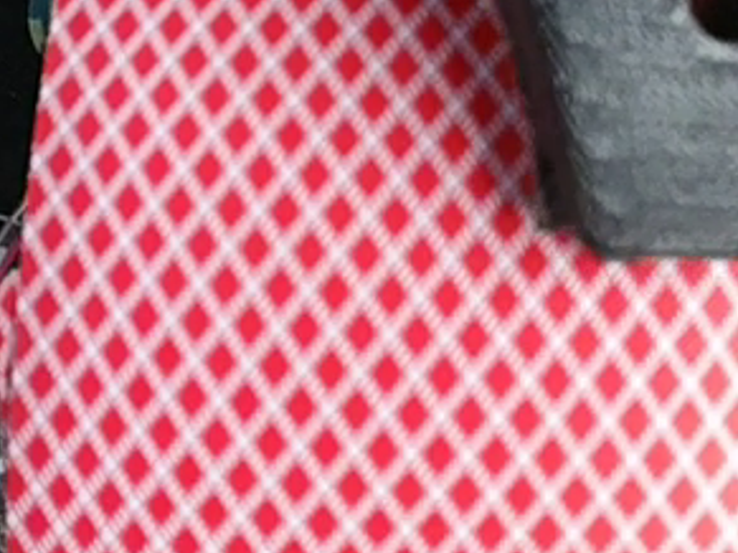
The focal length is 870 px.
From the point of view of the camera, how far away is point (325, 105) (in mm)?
59

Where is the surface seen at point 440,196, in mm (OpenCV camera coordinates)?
(5, -5, 58)

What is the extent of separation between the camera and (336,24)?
59mm

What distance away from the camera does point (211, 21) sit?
0.196ft

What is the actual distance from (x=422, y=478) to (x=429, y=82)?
0.03 m

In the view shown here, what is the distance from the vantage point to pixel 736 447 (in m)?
0.06

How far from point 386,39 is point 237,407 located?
0.03 metres

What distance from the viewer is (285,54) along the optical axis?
0.06 m

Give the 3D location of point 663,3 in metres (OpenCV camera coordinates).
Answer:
(0.017, -0.015, 0.045)

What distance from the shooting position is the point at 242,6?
0.196ft

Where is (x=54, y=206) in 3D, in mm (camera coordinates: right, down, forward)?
(-23, -5, 60)

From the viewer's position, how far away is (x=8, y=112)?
8.88 inches

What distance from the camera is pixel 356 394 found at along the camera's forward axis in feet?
0.19

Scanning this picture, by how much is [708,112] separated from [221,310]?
0.112 feet

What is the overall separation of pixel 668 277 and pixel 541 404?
0.040 ft

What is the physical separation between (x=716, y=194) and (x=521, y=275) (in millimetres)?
14

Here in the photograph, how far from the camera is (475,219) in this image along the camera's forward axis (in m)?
0.06

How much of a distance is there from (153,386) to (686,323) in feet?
0.12
